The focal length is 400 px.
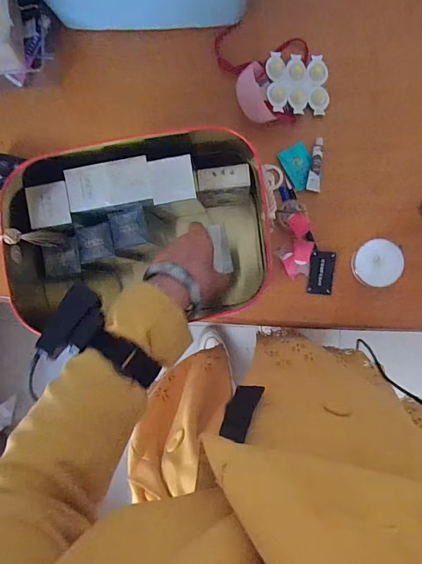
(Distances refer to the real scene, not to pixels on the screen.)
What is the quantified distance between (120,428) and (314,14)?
687 millimetres

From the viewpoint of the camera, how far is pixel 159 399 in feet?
1.92

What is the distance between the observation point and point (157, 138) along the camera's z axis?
1.570ft

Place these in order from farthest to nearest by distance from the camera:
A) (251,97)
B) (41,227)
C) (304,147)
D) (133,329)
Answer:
(304,147) > (251,97) > (41,227) > (133,329)

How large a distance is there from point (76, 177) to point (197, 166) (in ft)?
0.50

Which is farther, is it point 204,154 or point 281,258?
point 281,258

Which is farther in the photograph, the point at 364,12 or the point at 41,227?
the point at 364,12

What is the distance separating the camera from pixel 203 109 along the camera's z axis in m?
0.69

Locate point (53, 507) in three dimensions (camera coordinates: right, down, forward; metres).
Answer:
(-0.106, 0.152, 0.269)

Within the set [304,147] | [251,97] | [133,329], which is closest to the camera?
[133,329]

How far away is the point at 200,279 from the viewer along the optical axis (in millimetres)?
404

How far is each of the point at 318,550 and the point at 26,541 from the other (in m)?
0.18

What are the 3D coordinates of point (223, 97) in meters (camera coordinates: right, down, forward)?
(0.020, -0.313, 0.674)

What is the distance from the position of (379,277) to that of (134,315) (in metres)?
0.43

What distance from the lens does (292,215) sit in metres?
0.62

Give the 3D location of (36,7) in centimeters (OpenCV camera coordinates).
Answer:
(-27.9, -43.7, 63.4)

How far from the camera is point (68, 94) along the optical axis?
2.297ft

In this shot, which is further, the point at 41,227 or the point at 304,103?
the point at 304,103

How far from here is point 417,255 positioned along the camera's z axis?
2.057ft

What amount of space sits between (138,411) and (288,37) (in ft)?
2.09

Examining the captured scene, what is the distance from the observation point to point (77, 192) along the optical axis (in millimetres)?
486

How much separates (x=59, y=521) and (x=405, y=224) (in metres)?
0.60

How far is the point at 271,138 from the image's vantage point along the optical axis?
25.21 inches
